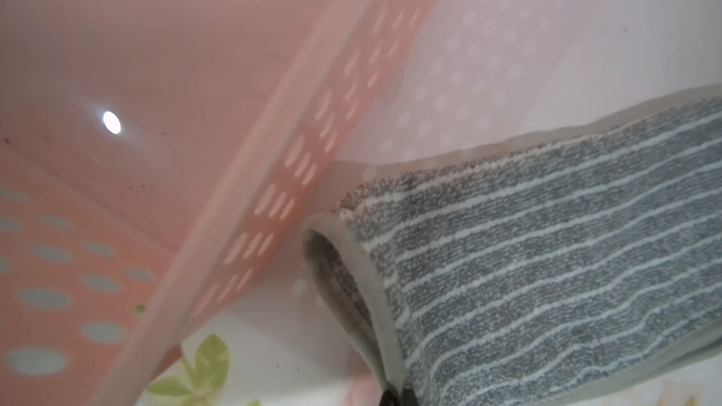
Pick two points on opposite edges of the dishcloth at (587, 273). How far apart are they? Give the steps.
Actual span ≈ 13.4 cm
Edges: (526, 149), (640, 381)
Span in pixels = √((640 - 526)² + (381 - 149)²) = 258 px
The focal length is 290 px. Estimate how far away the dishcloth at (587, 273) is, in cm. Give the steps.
Distance from the camera = focal length · actual span / span in pixels = 290 · 13.4 / 258 = 15.1 cm
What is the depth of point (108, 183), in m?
0.12
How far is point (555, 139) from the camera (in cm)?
14.7
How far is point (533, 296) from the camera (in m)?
0.14
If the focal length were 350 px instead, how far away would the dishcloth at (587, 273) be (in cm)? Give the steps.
Distance from the camera = focal length · actual span / span in pixels = 350 · 13.4 / 258 = 18.2 cm
